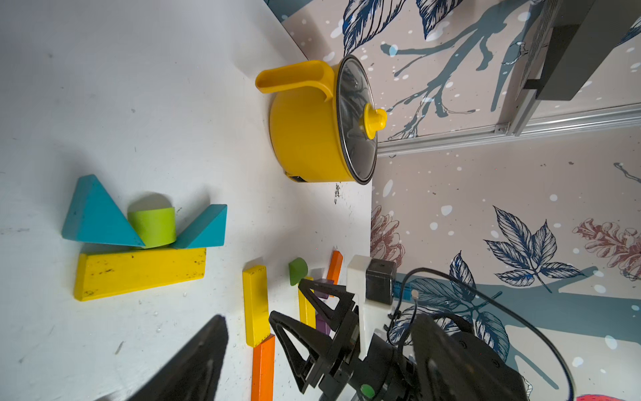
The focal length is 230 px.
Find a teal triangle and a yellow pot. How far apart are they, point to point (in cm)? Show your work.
Teal triangle: pixel (96, 223), depth ≈ 14.9 cm
Yellow pot: pixel (326, 121), depth ≈ 28.0 cm
Offset in the image plane ≈ 18.7 cm
Depth offset = 28.0 - 14.9 = 13.1 cm
Straight-line distance = √(offset in the image plane² + depth offset²) = √(18.7² + 13.1²) = 22.8 cm
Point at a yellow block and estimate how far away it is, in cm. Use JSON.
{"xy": [110, 274], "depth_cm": 16.5}
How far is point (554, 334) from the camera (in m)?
0.541
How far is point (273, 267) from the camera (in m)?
0.343
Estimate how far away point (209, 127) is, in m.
0.256
